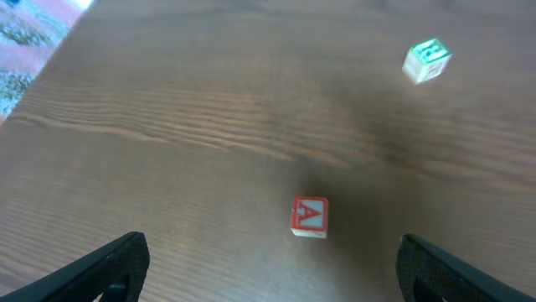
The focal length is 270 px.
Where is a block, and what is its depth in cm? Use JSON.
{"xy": [310, 208], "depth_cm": 23.8}
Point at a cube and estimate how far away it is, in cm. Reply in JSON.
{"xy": [429, 55], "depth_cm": 28.7}
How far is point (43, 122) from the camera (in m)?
0.392
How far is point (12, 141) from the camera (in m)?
0.386
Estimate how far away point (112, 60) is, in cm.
42.7
